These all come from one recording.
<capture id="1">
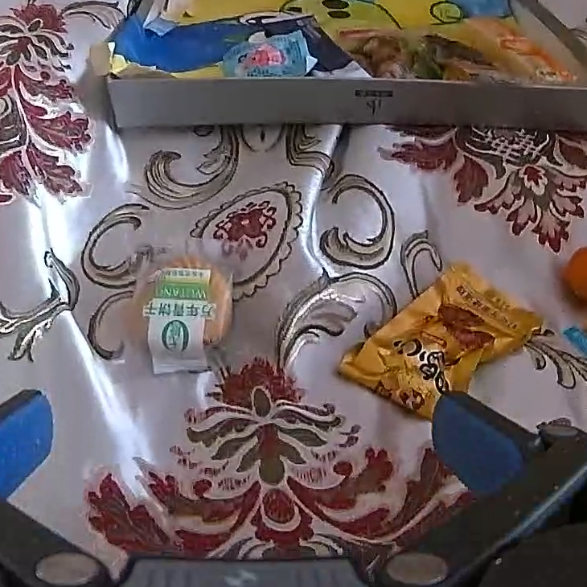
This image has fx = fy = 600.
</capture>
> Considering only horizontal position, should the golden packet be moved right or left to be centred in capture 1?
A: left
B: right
A
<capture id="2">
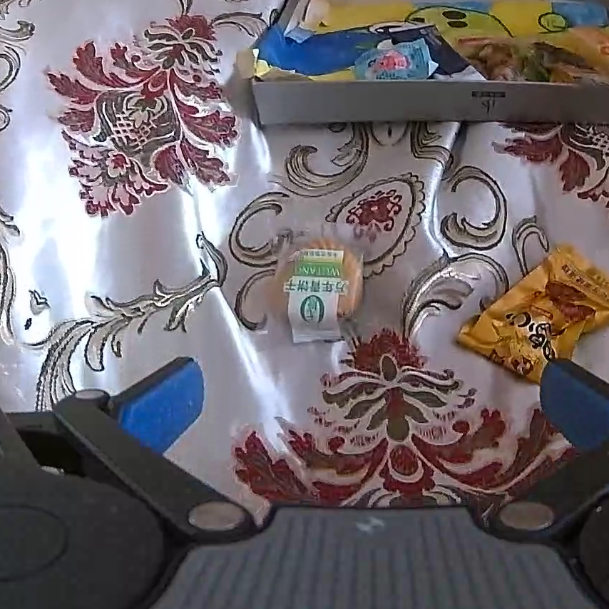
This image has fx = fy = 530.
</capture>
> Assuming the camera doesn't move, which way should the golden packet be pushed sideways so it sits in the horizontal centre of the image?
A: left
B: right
A
